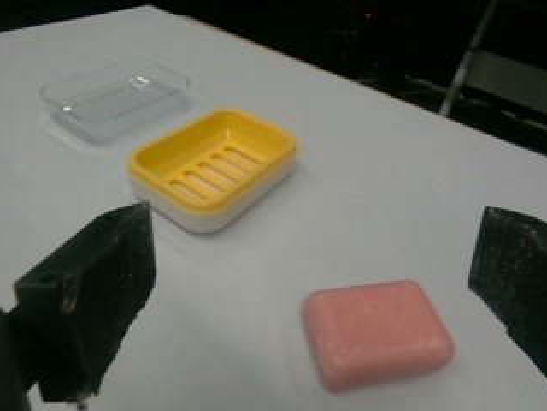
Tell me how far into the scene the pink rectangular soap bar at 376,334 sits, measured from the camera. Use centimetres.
20.5
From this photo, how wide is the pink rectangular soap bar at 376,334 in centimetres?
5.5
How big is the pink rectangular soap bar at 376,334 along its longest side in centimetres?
7.8
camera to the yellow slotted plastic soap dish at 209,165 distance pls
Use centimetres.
33.0
